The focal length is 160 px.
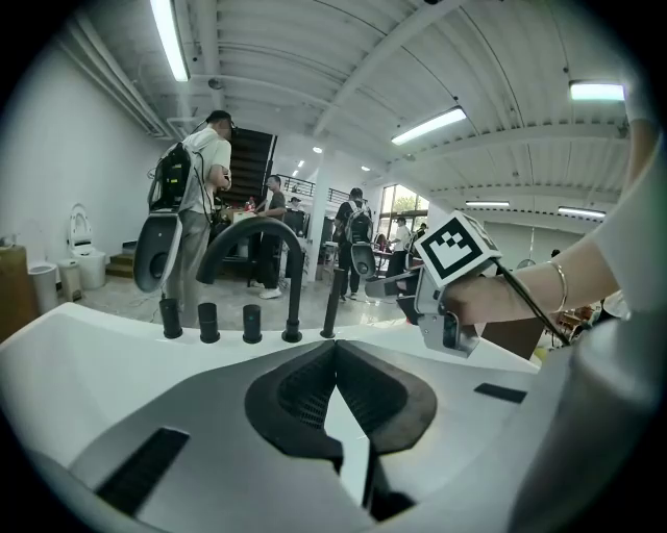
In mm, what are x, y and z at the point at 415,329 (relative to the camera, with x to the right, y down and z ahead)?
(315, 257, 542)

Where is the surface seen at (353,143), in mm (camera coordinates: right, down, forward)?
(444, -2633, 2949)

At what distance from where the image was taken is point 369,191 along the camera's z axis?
18.319 ft

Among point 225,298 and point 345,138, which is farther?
point 345,138

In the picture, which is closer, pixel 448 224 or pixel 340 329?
pixel 448 224

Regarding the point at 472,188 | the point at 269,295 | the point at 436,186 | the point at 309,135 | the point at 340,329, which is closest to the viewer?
the point at 340,329

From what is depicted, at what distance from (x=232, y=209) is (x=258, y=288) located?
1.408 metres

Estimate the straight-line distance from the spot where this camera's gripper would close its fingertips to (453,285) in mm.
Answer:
154

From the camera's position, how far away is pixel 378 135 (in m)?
2.529

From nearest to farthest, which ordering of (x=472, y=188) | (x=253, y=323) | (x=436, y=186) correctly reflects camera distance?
(x=253, y=323)
(x=472, y=188)
(x=436, y=186)

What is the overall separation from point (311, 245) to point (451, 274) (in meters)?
2.519

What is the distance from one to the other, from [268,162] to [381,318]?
4188 mm

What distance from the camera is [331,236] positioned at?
3.722 meters

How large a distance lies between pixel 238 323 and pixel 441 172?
16.435 ft

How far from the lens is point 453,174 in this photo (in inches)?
121.47

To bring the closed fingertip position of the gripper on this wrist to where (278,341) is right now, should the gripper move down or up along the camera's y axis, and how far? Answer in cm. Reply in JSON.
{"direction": "down", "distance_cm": 15.5}

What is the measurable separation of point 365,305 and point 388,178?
10.895 feet

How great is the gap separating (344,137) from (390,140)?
0.949 m

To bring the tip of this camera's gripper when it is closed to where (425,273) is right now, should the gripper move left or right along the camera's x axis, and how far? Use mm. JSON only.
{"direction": "right", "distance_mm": 103}

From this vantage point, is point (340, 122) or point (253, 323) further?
point (340, 122)

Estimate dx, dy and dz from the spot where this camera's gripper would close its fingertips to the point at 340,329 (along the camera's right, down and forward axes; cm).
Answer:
(1.4, 16.8, 38.9)

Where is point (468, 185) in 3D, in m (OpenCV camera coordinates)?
(3.742, -2.152, 3.318)

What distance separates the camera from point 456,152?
6.711ft

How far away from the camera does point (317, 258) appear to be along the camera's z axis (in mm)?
3160

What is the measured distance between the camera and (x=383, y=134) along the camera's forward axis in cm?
248.0

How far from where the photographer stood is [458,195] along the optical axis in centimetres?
368.8

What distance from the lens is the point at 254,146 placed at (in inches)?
111.65
